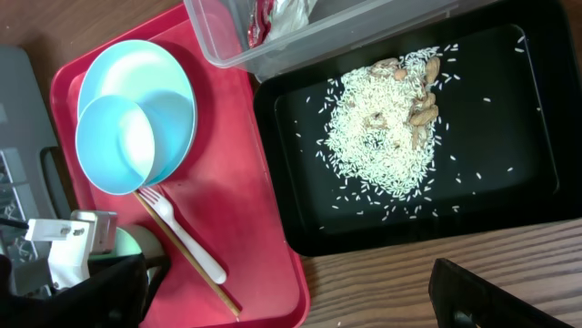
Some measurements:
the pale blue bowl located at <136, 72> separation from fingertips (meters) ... 0.377
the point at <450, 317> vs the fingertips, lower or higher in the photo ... lower
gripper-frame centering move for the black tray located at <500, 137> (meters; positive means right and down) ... 0.200, 0.021
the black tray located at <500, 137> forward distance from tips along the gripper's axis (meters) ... 0.192
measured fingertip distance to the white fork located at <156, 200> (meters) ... 0.340
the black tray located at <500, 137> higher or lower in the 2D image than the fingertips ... higher
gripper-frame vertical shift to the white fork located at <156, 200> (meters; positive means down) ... 0.134
